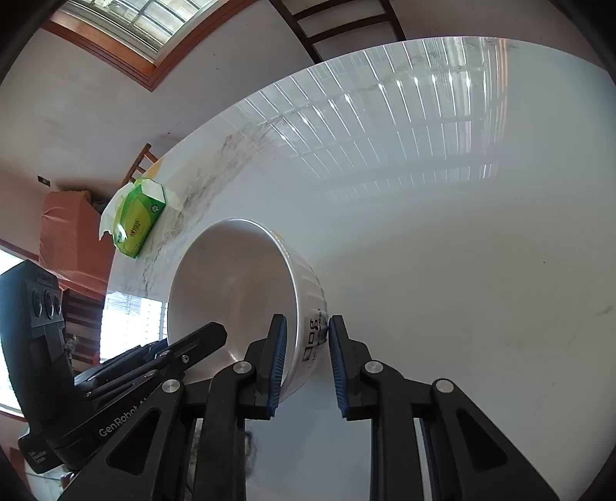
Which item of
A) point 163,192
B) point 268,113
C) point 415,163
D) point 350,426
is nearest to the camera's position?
point 350,426

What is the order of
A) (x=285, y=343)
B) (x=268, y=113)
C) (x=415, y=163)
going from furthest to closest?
1. (x=268, y=113)
2. (x=415, y=163)
3. (x=285, y=343)

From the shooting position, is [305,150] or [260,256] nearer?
[260,256]

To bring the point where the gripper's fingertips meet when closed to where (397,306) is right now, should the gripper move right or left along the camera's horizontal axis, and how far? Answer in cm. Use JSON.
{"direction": "right", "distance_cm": 5.5}

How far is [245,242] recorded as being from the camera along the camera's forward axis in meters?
0.151

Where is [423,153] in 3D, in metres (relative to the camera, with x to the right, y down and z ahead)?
(0.090, -0.083, 0.154)

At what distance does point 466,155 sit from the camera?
5.31 inches

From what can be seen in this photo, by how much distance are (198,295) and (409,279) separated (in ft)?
0.474

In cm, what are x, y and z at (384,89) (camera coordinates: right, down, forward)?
(8.2, -18.2, 19.2)

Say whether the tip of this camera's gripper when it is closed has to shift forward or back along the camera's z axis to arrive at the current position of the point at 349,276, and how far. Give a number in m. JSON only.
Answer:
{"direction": "forward", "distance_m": 0.029}

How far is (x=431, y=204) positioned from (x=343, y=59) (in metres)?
0.275

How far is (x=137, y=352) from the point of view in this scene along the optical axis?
0.448 feet

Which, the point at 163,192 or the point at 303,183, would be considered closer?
the point at 303,183

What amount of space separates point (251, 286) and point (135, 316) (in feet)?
1.026

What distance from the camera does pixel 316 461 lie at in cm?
12.6

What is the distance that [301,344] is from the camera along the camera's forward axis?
9.2 cm

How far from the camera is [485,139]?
0.128m

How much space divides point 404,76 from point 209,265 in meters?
0.270

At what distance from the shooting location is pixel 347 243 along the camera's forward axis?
0.167 m

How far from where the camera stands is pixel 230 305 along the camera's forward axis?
17.1 cm

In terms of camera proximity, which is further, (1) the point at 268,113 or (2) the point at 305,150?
(1) the point at 268,113

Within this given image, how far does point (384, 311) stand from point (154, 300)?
31.9 centimetres

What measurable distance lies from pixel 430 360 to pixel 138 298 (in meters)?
0.428

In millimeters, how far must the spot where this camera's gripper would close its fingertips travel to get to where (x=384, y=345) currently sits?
48

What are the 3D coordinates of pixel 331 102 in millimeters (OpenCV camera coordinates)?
(28, -181, 225)

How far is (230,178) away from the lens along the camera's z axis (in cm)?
27.3

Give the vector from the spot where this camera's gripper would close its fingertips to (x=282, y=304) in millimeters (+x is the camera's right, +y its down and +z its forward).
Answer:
(-18, -8, 31)
